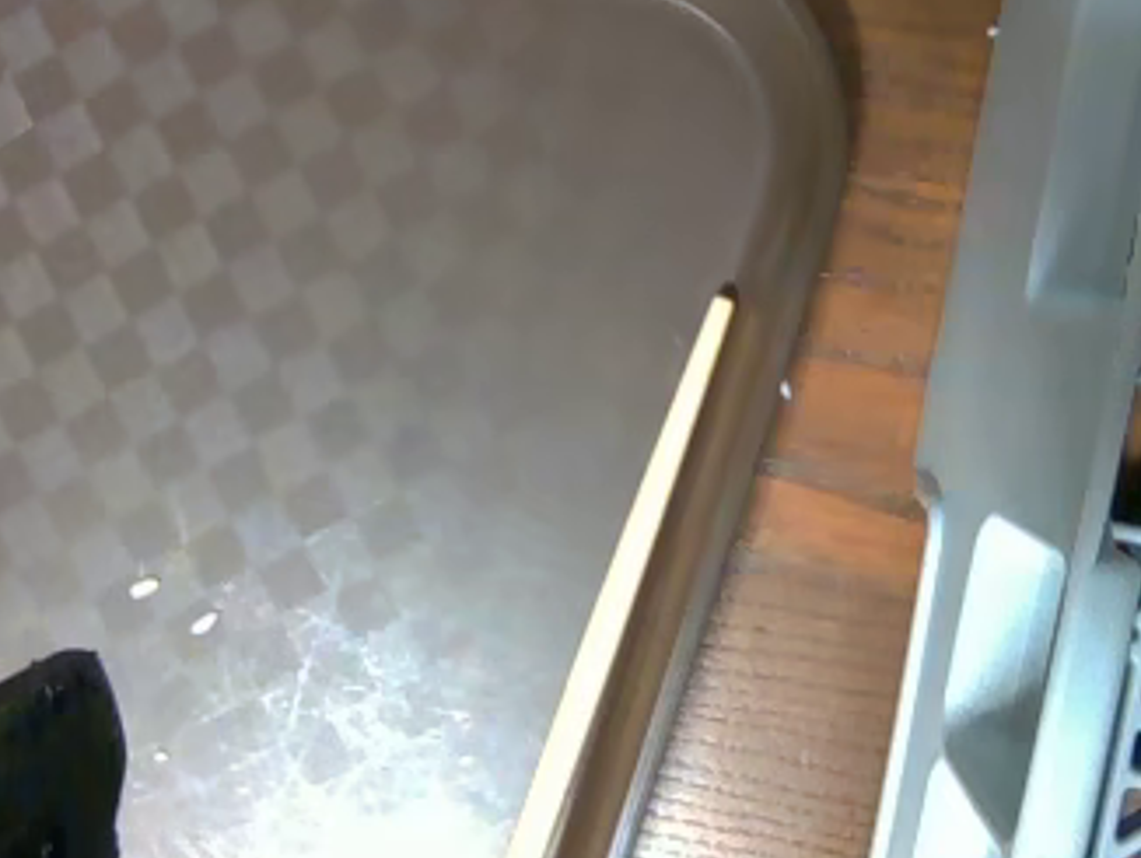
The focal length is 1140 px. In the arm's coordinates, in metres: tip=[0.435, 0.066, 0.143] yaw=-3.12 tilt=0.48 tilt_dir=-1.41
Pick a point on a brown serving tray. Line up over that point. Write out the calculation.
Brown serving tray: pixel (187, 155)
Spot straight below the gripper: (709, 529)
Error right in the picture ≈ -0.115 m
Error up in the picture ≈ 0.081 m
Picture right, in the arm's axes = (cos(yaw), sin(yaw)) = (cos(-3.12), sin(-3.12)) = (-1.000, -0.022)
Picture up, in the arm's axes = (-sin(yaw), cos(yaw)) = (0.022, -1.000)
Move = error right × picture right + error up × picture up = -0.115 × (-1.000, -0.022) + 0.081 × (0.022, -1.000) = (0.117, -0.078) m
Goal = tip + move = (0.435, 0.066) + (0.117, -0.078) = (0.552, -0.012) m
Distance to move = √(0.117² + (-0.078)²) = 0.141 m
Lined up to begin with (within 0.02 m)? 0.141 ≥ 0.02, so no
